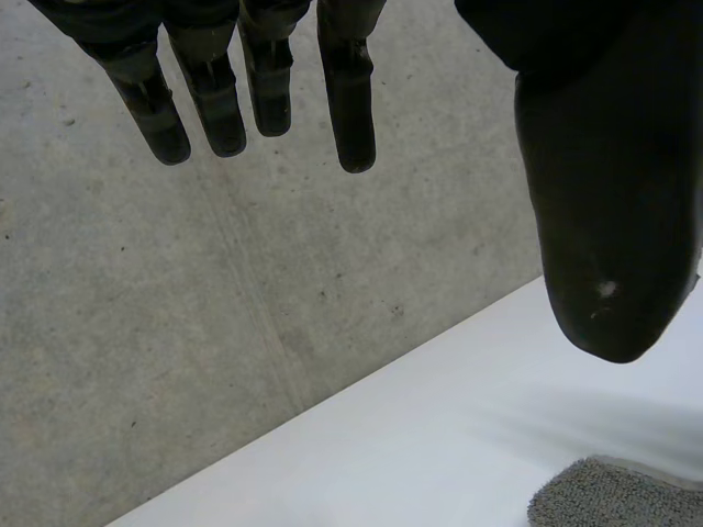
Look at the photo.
Distance of the spot at column 539, row 383 from camera < 0.65 metres? Return a boolean.
true
Okay, how far behind the spot at column 609, row 432 does the spot at column 249, row 448 sit in m?
0.236
how far is the spot at column 81, row 200 from the spot at column 146, row 307 in real life
I need it in m.
0.159
Compare the depth of the spot at column 81, row 200 and the spot at column 685, row 468; which is closer to the camera?
spot at column 685, row 468
